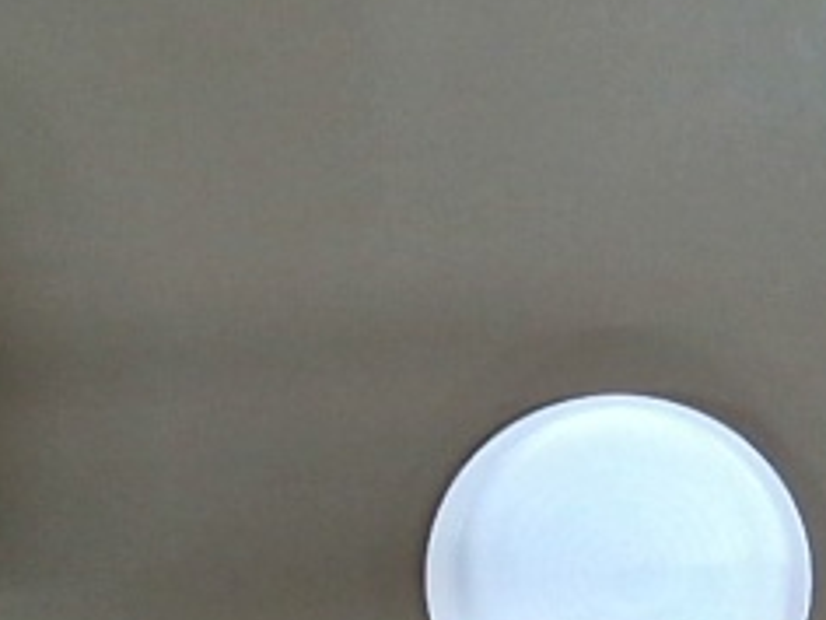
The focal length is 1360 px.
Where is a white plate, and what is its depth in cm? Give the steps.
Location: (617, 530)
Opposite edges: (428, 579), (810, 579)
Size in pixels = 810 - 428 = 382 px
Physical size ~ 18.3 cm
Distance from the camera = focal length * physical size / size in pixels = 1360 * 18.3 / 382 = 65.2 cm
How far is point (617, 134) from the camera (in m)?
0.61
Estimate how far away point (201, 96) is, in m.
0.61
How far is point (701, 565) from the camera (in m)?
0.66
